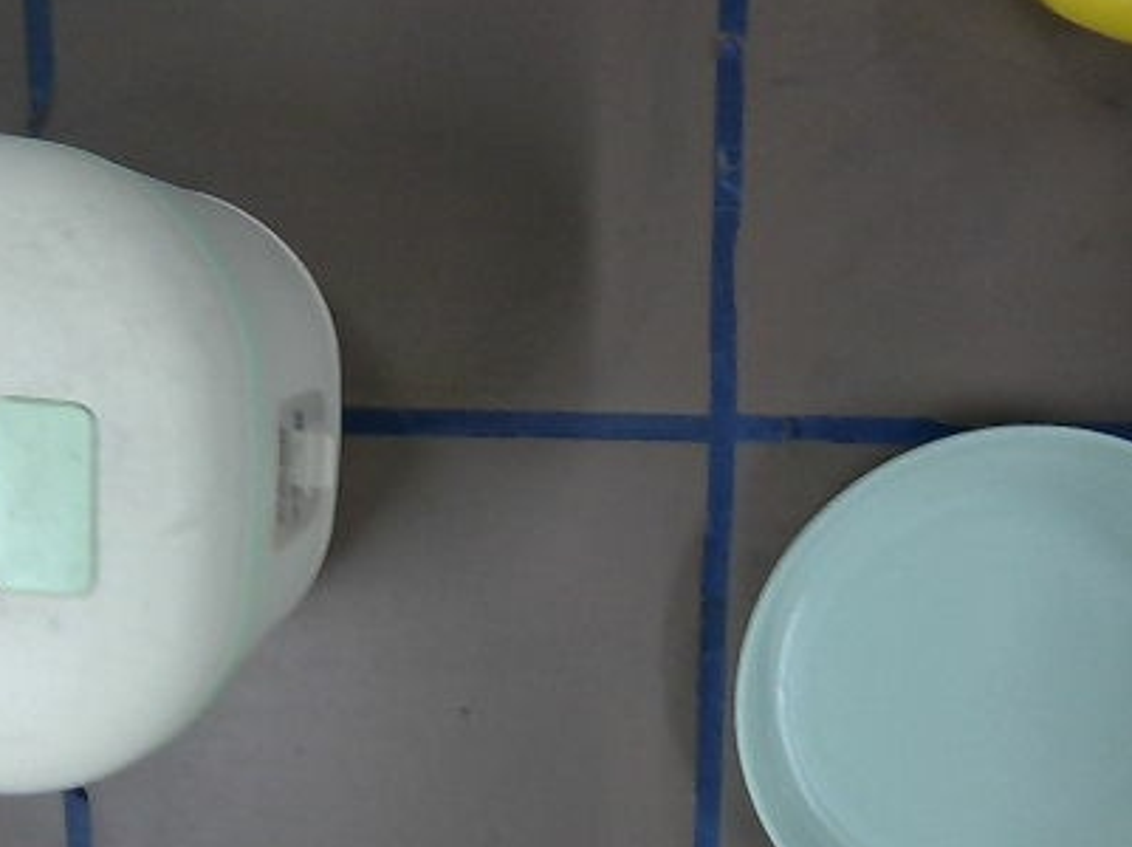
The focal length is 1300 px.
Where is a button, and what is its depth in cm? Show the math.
Location: (38, 441)
Opposite edges: (39, 399), (39, 594)
Apparent size = 594 - 399 = 195 px
True size: about 4.4 cm
Distance from the camera = focal length * true size / apparent size = 1300 * 4.4 / 195 = 29.3 cm
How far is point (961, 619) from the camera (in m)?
0.46
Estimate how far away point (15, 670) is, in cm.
29.8
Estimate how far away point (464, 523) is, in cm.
46.8
